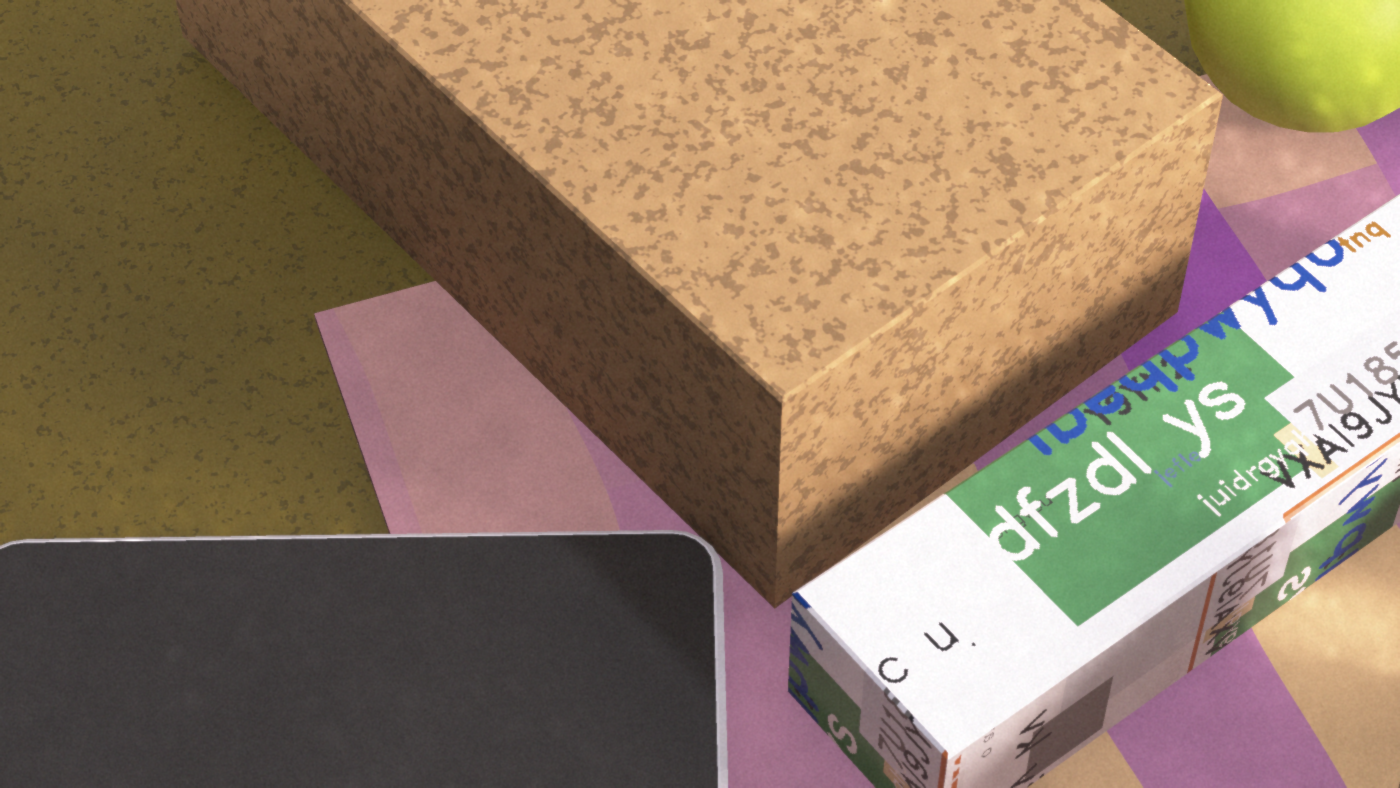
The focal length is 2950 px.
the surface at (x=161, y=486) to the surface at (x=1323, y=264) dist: 25.4 cm
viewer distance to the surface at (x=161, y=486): 64.0 cm
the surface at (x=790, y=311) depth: 57.1 cm
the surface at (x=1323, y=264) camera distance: 62.3 cm
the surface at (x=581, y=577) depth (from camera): 61.2 cm
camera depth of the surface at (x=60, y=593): 61.0 cm
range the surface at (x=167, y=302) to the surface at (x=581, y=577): 12.7 cm
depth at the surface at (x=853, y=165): 59.3 cm
